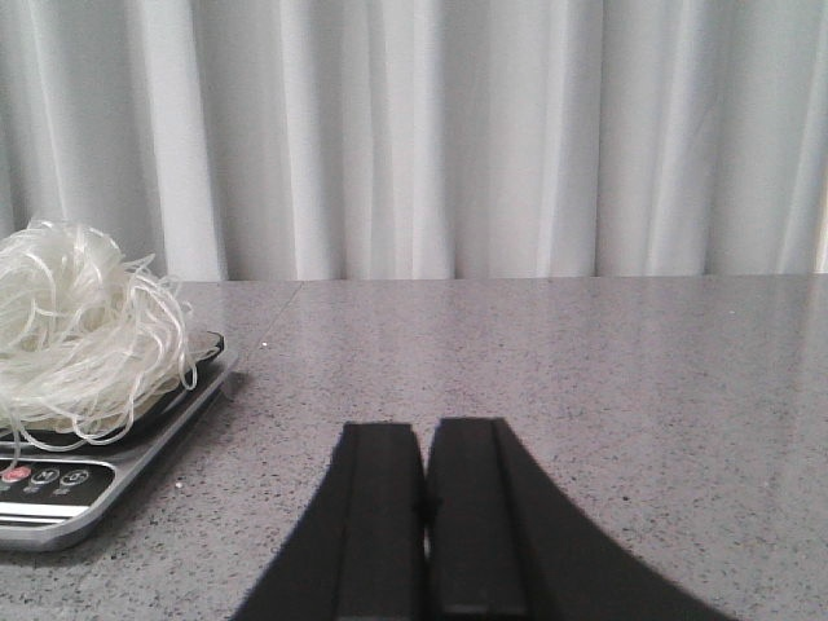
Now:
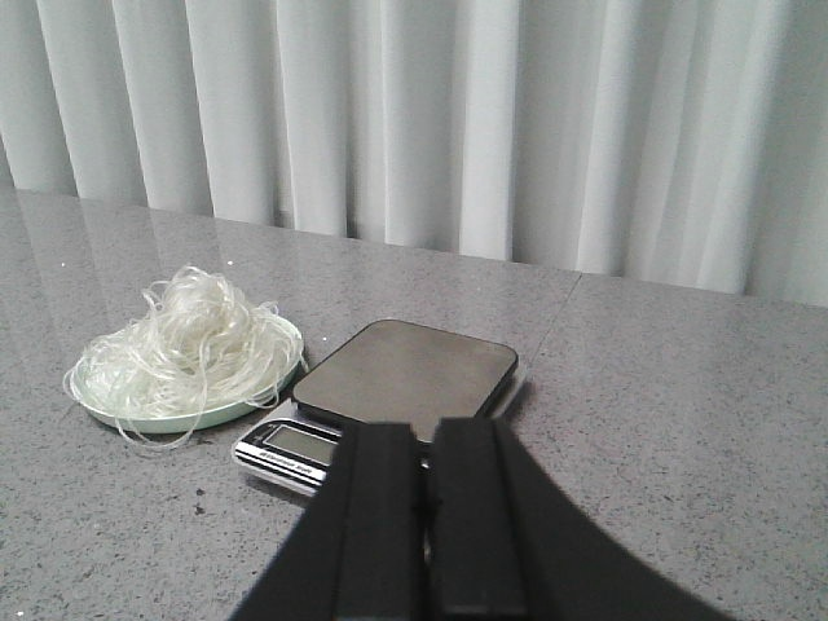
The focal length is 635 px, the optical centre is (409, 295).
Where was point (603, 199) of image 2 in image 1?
[313, 207]
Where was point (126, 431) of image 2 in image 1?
out of view
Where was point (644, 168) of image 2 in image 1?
[346, 173]
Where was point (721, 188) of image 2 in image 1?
[416, 181]
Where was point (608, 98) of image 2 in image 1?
[299, 104]
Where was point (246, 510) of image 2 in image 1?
out of view
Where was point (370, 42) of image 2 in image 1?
[26, 55]
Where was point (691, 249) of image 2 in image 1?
[402, 244]
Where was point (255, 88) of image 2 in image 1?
out of view
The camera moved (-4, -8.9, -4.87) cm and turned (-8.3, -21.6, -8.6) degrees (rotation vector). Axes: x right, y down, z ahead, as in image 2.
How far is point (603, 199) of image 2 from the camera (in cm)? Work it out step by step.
In image 1: (313, 207)
Lens distortion: small
With the camera's turn undone = (313, 207) rotated by (8.3, 21.6, 8.6) degrees = (579, 112)
Shift in y = 112 − 199 = -87 px
Pixels from centre = 112 − 295 = -183 px
Depth = (focal length × move down − pixels from centre × move ahead) ÷ shift = (635 × (-8.9) − (-183) × (-4.87)) ÷ (-87) = (-5651.5 − 891.21) ÷ (-87) = -6542.71 ÷ (-87) = 75.2 cm
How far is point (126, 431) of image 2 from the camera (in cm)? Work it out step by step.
In image 1: out of view, so can't triangulate
Estimated depth ≈ 48.5 cm
